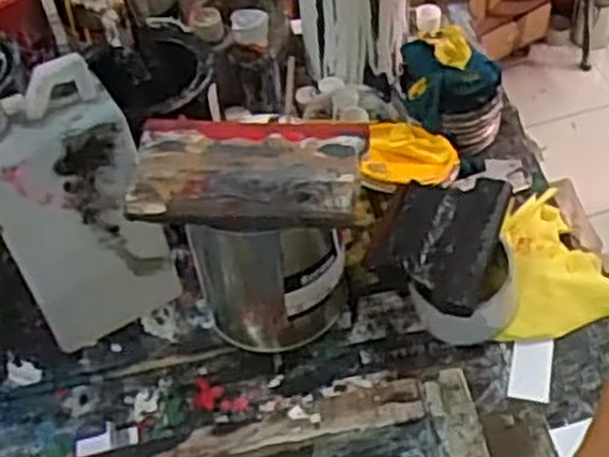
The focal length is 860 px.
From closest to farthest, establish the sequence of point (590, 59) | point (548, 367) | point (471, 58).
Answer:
point (548, 367) → point (471, 58) → point (590, 59)

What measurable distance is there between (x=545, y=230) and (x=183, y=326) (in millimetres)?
303

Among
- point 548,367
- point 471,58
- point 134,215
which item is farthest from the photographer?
point 471,58

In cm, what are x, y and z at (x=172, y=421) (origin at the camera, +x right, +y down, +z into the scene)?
(-9.2, 13.8, 66.5)

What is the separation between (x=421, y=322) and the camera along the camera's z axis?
0.687m

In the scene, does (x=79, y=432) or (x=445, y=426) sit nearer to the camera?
(x=445, y=426)

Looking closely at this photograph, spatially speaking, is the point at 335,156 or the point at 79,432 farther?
the point at 79,432

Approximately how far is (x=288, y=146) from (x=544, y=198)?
0.893 feet

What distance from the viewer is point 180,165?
581mm

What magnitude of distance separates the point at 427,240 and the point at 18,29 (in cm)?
39.9

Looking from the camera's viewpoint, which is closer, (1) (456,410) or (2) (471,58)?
(1) (456,410)

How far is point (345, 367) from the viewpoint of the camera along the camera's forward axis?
0.670 meters

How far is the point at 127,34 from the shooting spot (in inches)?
27.34

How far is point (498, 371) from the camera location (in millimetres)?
653

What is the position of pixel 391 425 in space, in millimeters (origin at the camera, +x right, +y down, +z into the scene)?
(61, 132, 592)

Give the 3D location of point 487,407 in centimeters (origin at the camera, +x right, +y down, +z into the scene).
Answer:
(13.7, 13.2, 63.6)

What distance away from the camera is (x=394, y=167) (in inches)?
29.01

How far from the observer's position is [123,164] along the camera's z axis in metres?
0.590

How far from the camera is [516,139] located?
32.13 inches

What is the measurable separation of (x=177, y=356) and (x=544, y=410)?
0.912 feet

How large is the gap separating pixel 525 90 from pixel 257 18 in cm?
141.1

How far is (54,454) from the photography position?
25.93 inches

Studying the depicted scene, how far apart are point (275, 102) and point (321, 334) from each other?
0.251 metres
